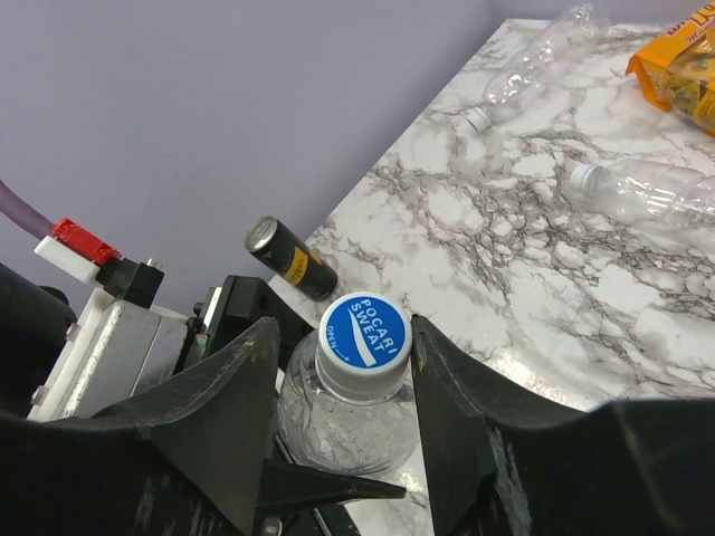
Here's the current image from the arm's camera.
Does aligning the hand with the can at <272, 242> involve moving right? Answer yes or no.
No

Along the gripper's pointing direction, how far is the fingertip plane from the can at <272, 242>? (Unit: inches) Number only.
11.8

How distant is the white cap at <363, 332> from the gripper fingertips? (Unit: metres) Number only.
0.018

